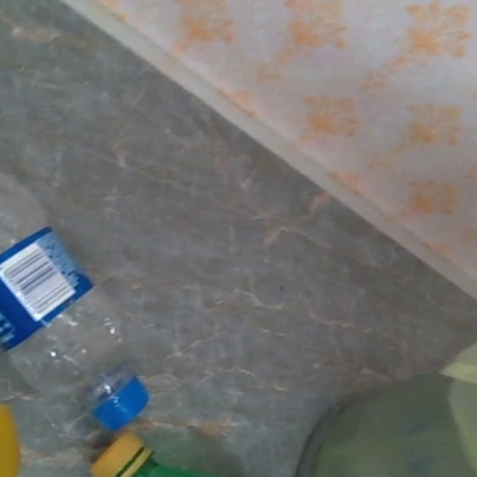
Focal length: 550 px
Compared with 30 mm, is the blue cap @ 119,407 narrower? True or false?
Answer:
True
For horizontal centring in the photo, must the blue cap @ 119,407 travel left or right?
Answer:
Right
